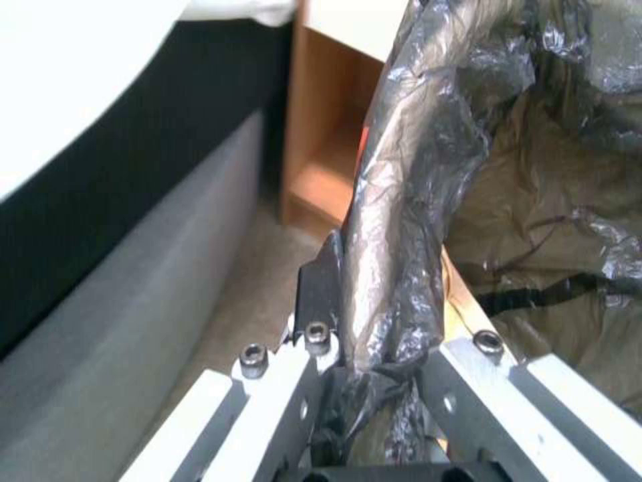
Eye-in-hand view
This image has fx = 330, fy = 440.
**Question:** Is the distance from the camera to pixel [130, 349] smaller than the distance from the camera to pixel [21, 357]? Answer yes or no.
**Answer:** No

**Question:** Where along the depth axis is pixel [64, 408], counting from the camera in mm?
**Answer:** 228

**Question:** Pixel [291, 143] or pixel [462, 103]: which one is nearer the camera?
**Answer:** pixel [462, 103]

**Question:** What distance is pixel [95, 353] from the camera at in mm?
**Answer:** 245

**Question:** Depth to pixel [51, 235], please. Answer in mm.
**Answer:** 222

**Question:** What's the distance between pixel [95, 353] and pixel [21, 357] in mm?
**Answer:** 42

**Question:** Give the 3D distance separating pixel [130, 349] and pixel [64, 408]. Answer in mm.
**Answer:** 57

